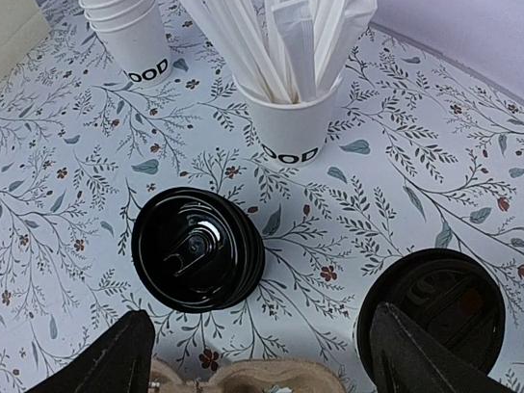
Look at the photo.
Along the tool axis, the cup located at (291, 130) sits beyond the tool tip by 181 mm.
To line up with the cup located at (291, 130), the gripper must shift right.
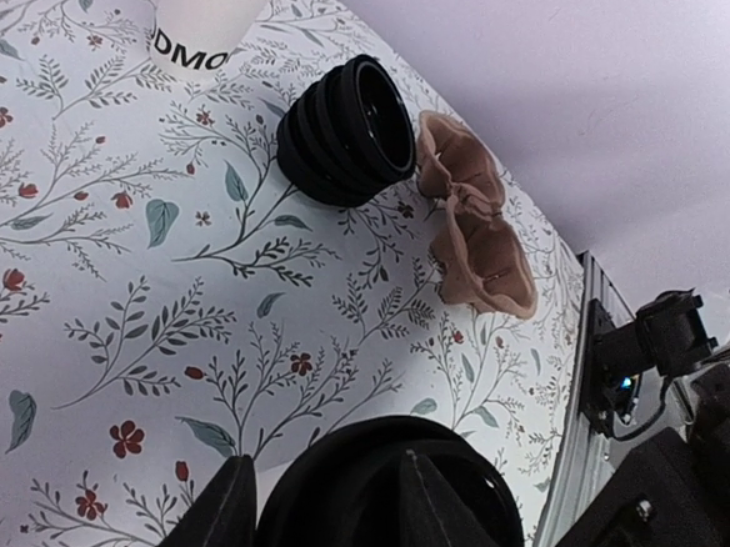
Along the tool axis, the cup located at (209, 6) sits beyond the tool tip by 219 mm.
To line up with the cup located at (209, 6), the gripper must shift left.
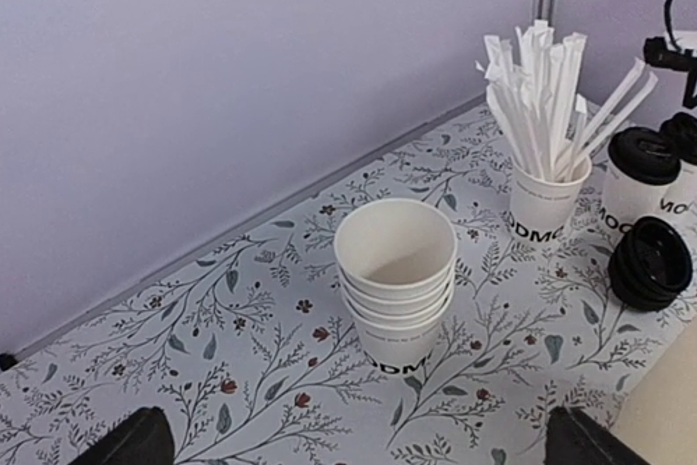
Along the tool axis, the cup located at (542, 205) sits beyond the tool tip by 358 mm.
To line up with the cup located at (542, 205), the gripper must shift right.
